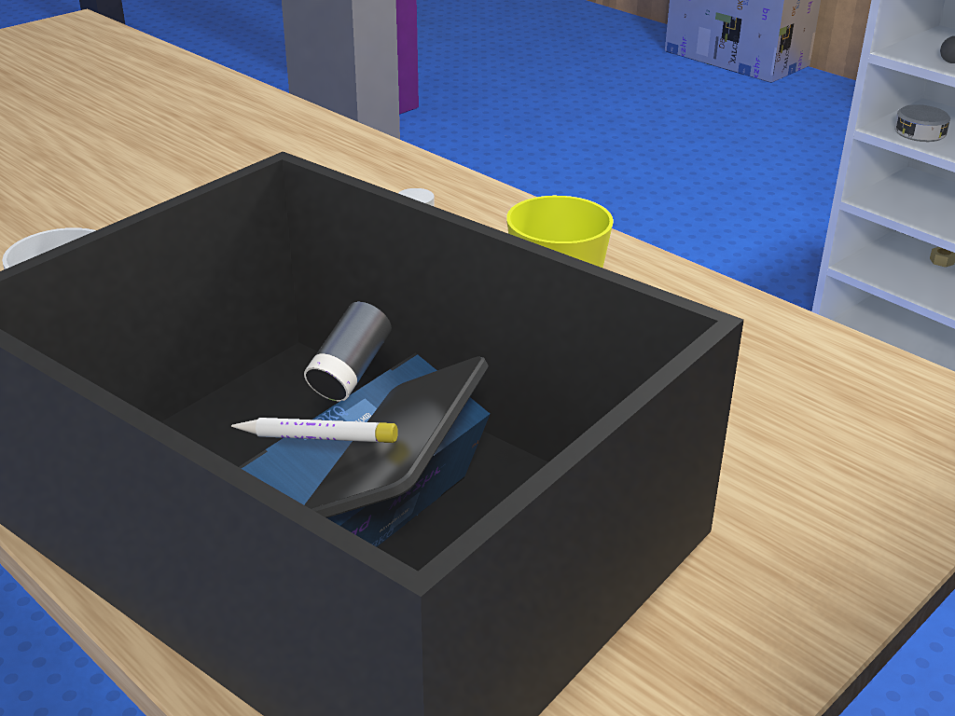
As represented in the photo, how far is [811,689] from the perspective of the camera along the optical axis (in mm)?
691

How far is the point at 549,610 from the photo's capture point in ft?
2.068

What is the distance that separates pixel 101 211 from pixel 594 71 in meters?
2.419

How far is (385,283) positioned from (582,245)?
165 mm

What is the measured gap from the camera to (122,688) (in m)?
0.717

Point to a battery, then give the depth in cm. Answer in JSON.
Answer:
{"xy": [348, 351], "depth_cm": 76.1}

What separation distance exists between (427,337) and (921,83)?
1.531 m

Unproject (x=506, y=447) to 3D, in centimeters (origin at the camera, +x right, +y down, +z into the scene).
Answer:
(2.2, 6.7, 87.5)

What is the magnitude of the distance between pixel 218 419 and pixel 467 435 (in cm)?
22.4

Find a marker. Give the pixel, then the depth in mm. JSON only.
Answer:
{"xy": [321, 430], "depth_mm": 688}

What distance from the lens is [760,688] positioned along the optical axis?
2.270ft

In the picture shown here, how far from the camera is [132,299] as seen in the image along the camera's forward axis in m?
0.834

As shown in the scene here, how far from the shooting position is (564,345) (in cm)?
79.9

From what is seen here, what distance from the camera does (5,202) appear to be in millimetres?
1227

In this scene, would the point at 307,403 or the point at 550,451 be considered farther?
the point at 307,403

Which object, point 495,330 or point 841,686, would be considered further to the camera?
point 495,330

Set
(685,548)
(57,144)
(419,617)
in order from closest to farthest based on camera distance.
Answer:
(419,617)
(685,548)
(57,144)

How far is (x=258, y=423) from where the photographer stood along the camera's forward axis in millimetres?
699

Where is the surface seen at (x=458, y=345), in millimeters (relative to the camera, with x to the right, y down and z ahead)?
(-14, -9, 868)
